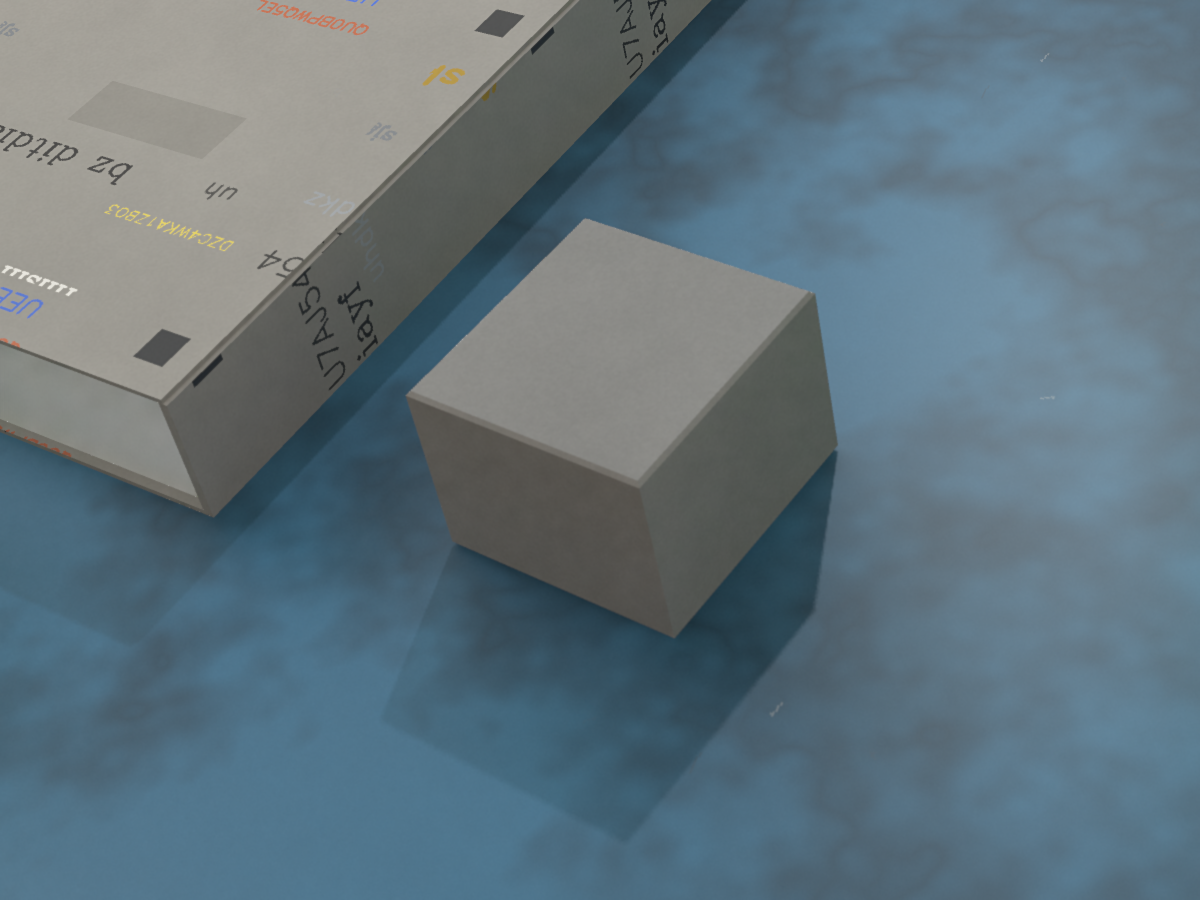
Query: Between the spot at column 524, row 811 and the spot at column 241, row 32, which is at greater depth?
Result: spot at column 241, row 32
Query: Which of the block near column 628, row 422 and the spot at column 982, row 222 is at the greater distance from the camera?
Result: spot at column 982, row 222
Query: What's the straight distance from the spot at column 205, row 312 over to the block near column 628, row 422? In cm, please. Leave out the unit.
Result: 9
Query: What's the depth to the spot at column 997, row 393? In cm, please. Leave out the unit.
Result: 39
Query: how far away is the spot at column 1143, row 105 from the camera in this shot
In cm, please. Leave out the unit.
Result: 44
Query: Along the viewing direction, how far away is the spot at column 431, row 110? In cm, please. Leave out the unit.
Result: 43
